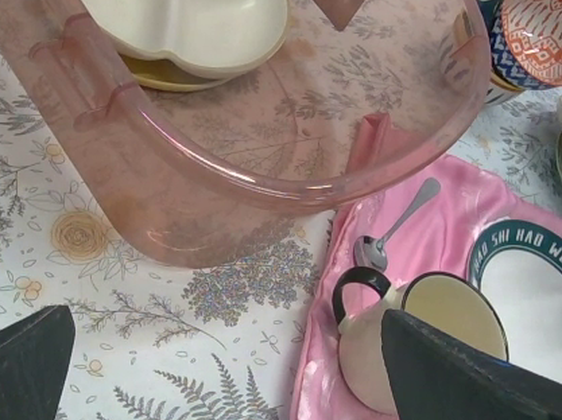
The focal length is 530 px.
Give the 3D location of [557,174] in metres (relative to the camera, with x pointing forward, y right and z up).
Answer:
(0.672, 0.331, 0.041)

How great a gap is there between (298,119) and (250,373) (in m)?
0.252

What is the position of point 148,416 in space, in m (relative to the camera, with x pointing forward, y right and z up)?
(0.321, -0.084, -0.132)

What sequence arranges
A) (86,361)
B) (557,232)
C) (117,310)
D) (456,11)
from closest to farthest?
(86,361) → (117,310) → (456,11) → (557,232)

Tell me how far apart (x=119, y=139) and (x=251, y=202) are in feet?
0.257

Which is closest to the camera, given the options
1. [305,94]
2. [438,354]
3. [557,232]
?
[438,354]

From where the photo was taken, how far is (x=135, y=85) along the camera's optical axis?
0.240m

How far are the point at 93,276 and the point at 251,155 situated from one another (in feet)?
0.588

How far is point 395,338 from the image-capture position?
140 mm

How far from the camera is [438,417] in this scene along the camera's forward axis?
4.32 inches

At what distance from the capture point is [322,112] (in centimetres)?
53.3

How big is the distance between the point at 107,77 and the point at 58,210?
15.9 centimetres

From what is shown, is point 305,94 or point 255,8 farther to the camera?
point 305,94

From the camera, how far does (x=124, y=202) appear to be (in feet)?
1.071

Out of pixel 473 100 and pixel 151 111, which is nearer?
pixel 151 111

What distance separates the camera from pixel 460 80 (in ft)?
1.299

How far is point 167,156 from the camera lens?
23.8 cm

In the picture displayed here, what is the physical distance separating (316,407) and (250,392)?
0.154ft

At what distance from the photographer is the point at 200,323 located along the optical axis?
36.8cm

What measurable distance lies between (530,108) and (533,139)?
0.053 m

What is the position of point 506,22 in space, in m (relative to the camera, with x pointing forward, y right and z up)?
(0.563, 0.222, 0.185)

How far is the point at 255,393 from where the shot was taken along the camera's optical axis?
1.188 feet
